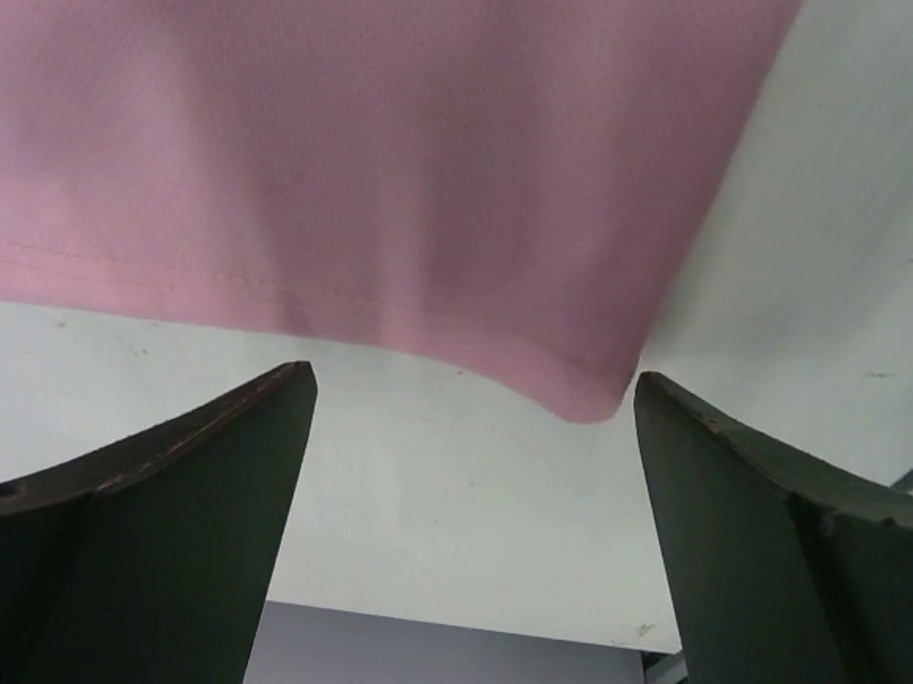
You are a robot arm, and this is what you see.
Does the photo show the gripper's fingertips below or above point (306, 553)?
Above.
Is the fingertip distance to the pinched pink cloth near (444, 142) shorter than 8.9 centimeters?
Yes.
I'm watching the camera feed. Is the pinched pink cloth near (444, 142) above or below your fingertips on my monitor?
Above.
